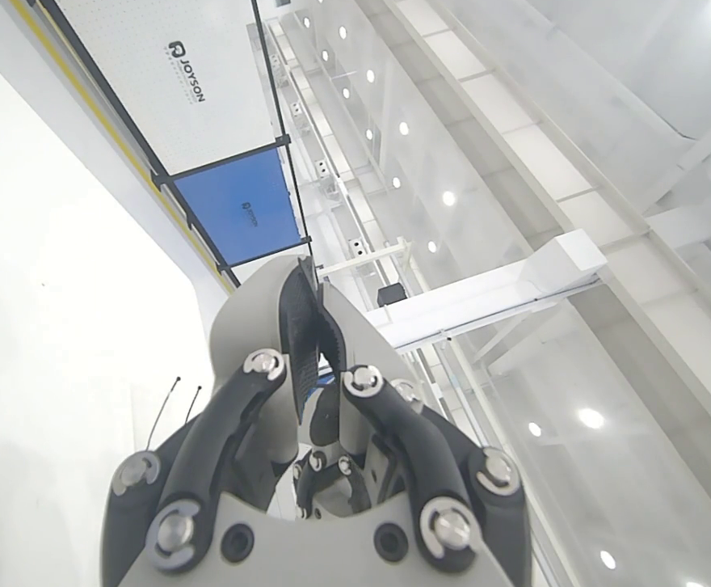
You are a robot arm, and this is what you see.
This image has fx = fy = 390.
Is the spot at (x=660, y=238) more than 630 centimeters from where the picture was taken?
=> Nope
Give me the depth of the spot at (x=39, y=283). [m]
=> 0.301 meters
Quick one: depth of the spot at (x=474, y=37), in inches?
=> 166.3 inches
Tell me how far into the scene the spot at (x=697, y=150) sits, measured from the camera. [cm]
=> 275.9 centimeters
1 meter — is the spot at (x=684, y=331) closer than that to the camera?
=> Nope
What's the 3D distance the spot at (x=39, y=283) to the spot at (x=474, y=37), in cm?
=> 514.6 centimeters
